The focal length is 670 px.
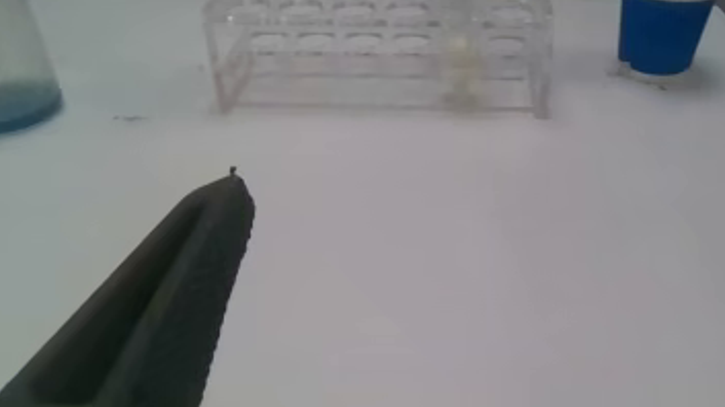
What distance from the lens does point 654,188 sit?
0.397m

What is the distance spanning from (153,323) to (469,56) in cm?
40.7

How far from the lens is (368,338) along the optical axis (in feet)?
1.056

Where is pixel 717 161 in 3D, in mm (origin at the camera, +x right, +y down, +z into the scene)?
(235, -28, 416)

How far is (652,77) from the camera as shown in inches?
20.13

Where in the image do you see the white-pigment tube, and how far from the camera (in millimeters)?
(459, 11), 466 millimeters

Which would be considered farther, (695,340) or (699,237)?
(699,237)

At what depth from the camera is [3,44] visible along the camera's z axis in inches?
18.50

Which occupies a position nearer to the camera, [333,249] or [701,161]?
[333,249]

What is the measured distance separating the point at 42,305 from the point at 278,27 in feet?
0.792

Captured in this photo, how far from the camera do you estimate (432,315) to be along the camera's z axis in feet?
1.080

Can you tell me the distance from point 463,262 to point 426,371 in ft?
0.246

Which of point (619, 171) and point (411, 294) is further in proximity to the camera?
point (619, 171)

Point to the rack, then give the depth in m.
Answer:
(383, 44), 0.491 m

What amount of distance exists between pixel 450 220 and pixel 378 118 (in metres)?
0.126

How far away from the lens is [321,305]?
341 millimetres

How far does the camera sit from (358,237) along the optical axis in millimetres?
381

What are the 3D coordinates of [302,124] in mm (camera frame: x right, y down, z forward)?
(-40, -55, 483)

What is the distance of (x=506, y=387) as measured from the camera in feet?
0.956
